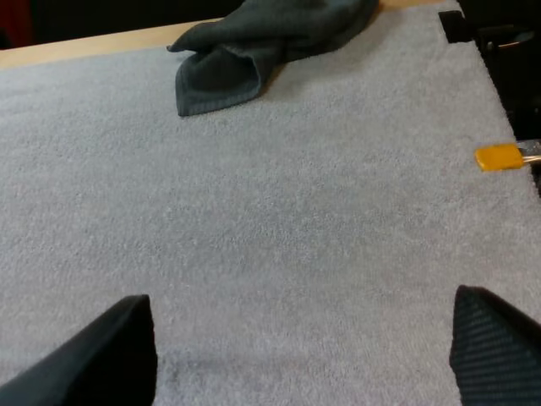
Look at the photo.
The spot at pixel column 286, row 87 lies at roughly 22.9 inches from the camera.
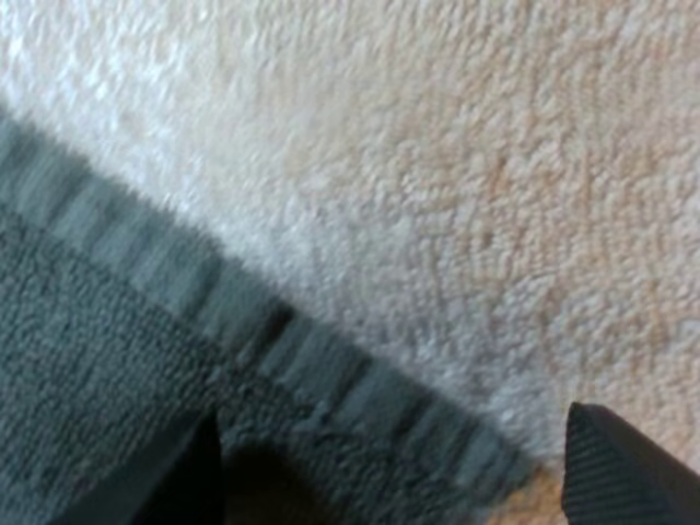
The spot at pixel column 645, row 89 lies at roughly 4.9 inches from the camera.
